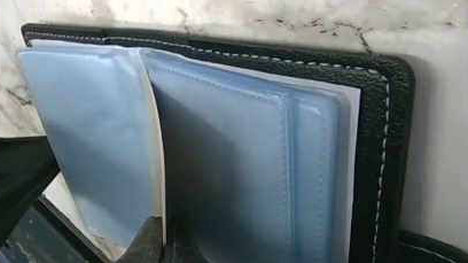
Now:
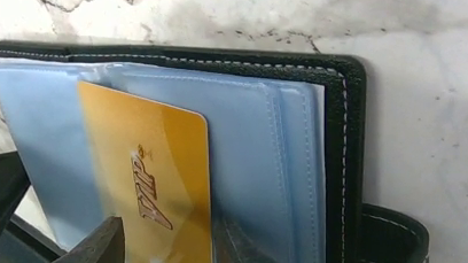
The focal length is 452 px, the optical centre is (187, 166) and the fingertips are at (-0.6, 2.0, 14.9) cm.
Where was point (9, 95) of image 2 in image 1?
[38, 79]
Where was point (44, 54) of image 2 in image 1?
[80, 36]
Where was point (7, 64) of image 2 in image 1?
[40, 47]
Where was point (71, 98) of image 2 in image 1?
[101, 83]
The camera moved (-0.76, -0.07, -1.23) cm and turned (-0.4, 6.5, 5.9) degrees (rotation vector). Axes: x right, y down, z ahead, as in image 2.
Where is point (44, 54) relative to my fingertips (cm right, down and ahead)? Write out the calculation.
Same point in image 1: (80, 36)
Lens distortion: small
Corrected for the turn = (80, 36) rotated by (0.4, -6.5, -5.9) degrees = (10, 43)
Shift in x = 10 - 44 = -34 px
Pixels from centre = 10 - 187 = -177 px
Depth = (focal length * move right - pixels from centre * move ahead) / shift = (452 * (-0.76) - (-177) * (-1.23)) / (-34) = (-343.52 - 217.71) / (-34) = -561.23 / (-34) = 16.5 cm
Right of the camera = (x - centre x) * depth / focal length = (44 - 187) * 16.5 / 452 = -5.2 cm
Down from the camera = (y - centre y) * depth / focal length = (54 - 166) * 16.5 / 452 = -4.1 cm
From the fingertips = (right, down, depth) - fingertips = (-5.2, -4.1, 16.5) - (-0.6, 2.0, 14.9) = (-4.6, -6.1, 1.6) cm
Between the fingers? no
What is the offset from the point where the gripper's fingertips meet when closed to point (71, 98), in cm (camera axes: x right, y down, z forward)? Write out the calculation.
Same point in image 1: (101, 83)
Lens distortion: small
Corrected for the turn = (101, 83) rotated by (0.4, -6.5, -5.9) degrees = (38, 89)
Shift in x = 38 - 71 = -33 px
Pixels from centre = 38 - 187 = -149 px
Depth = (focal length * move right - pixels from centre * move ahead) / shift = (452 * (-0.76) - (-149) * (-1.23)) / (-33) = (-343.52 - 183.27) / (-33) = -526.79 / (-33) = 16.0 cm
Right of the camera = (x - centre x) * depth / focal length = (71 - 187) * 16.0 / 452 = -4.1 cm
Down from the camera = (y - centre y) * depth / focal length = (98 - 166) * 16.0 / 452 = -2.4 cm
From the fingertips = (right, down, depth) - fingertips = (-4.1, -2.4, 16.0) - (-0.6, 2.0, 14.9) = (-3.5, -4.4, 1.1) cm
Between the fingers? no
